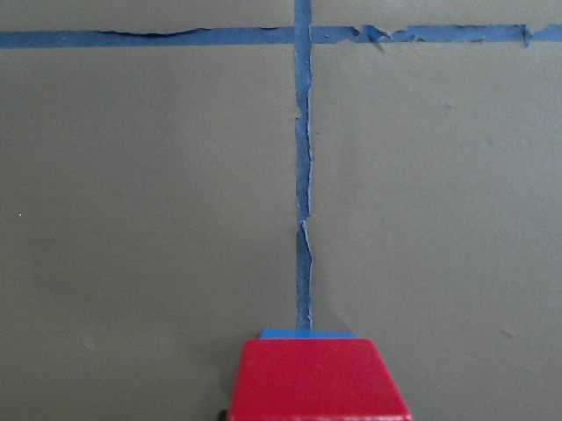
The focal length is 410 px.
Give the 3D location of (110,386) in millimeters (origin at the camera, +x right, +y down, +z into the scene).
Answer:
(-90, 92, 215)

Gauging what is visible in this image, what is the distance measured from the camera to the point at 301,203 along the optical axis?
22.2cm

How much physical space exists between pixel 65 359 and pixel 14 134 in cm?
12.6

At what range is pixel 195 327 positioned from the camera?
21.7cm

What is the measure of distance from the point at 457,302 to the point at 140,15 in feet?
0.775

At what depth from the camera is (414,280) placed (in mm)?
219

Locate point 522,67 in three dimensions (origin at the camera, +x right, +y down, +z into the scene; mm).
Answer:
(134, -81, 227)

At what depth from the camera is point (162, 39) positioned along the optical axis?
23.0 cm

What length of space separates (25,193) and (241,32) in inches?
5.89

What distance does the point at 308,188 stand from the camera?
0.223 meters

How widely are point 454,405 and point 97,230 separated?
212 millimetres

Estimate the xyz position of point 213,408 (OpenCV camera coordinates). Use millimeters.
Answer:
(-35, 103, 214)

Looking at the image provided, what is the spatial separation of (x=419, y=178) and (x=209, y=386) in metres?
0.158

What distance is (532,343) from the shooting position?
0.707 ft

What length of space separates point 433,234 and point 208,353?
13.6 cm

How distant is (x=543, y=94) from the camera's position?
0.226m

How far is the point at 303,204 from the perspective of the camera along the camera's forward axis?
222 mm

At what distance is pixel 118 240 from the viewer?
22.1cm
